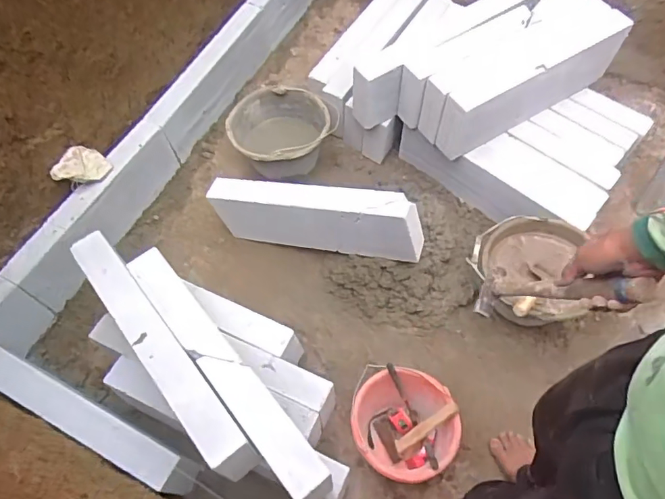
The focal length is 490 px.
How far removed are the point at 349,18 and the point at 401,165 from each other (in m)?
0.812

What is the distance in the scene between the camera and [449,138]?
1.334 meters

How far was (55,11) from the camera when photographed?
3.767 feet

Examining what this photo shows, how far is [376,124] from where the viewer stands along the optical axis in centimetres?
147.4

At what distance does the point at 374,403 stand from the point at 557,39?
1.084 m

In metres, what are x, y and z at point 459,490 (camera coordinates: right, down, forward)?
(0.298, 0.567, 1.144)

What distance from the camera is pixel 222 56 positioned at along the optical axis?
1691mm

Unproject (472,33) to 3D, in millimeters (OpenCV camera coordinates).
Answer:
(392, -607, 1367)

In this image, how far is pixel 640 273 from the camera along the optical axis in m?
0.595

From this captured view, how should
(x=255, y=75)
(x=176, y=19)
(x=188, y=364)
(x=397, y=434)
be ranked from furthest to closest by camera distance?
(x=255, y=75) → (x=176, y=19) → (x=397, y=434) → (x=188, y=364)

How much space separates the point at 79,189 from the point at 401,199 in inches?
35.08

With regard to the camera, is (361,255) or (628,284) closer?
(628,284)

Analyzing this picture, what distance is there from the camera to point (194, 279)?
1473mm

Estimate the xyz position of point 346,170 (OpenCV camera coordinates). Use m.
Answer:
(0.046, -0.260, 1.606)

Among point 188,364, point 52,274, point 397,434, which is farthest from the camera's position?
point 52,274

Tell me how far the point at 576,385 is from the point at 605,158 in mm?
992

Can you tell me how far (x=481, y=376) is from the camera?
1.304 metres

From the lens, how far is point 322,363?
1339 mm

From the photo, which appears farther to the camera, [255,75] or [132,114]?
[255,75]

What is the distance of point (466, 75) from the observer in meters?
1.280

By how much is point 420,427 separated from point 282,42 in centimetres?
148.6

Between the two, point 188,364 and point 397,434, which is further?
point 397,434

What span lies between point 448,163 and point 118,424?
1105mm
